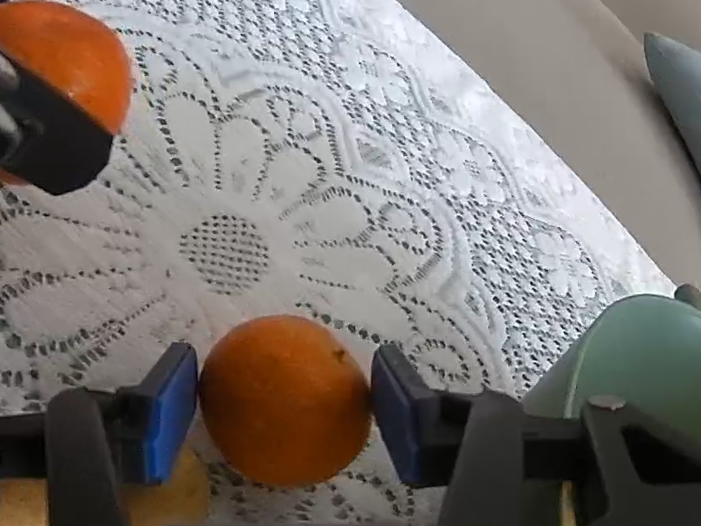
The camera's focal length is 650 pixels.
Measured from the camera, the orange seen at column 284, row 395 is 133 mm away.
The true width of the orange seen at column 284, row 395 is 36 mm.
